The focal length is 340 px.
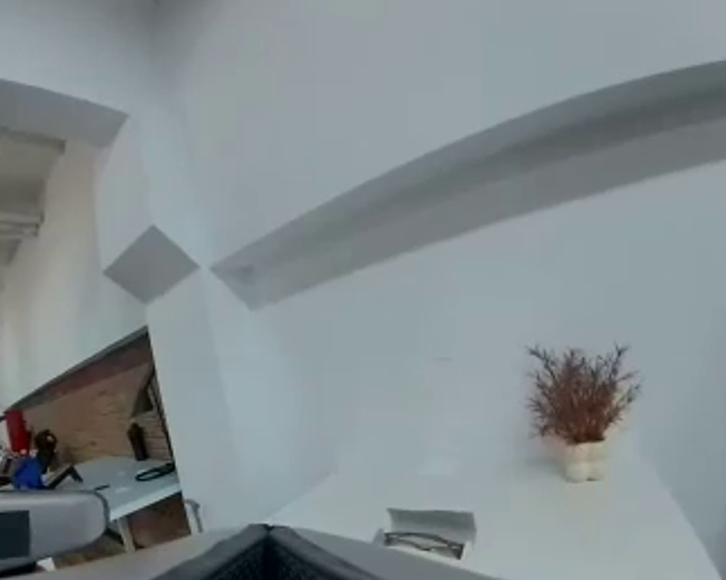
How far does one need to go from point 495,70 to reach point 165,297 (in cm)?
114.6

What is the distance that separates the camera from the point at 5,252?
8.192 ft

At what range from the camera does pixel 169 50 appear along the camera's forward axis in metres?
1.182

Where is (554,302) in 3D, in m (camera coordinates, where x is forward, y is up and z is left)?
(0.748, -0.016, -0.426)

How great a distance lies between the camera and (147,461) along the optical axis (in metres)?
1.336

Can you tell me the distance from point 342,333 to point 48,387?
9.493 feet

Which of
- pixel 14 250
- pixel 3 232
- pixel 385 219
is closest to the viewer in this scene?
pixel 385 219

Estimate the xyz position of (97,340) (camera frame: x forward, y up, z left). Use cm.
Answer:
(144.6, -22.5, 140.4)

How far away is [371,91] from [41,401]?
12.353ft

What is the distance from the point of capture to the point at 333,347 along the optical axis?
977 mm

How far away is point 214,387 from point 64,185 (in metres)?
2.125

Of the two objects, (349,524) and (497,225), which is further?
(497,225)

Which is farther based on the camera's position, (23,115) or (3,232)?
(3,232)

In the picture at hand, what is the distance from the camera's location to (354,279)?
96.2cm

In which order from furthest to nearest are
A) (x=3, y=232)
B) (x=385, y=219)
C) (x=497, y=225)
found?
(x=3, y=232), (x=385, y=219), (x=497, y=225)

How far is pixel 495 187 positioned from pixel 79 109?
132.0 centimetres

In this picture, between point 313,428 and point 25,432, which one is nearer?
point 313,428

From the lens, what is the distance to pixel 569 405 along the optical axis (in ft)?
2.056

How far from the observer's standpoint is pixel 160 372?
107.2 centimetres

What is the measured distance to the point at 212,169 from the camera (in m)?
1.012

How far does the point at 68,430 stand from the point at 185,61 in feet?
9.094

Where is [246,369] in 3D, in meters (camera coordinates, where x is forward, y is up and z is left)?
(1.004, -0.249, 0.365)

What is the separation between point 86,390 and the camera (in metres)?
1.757
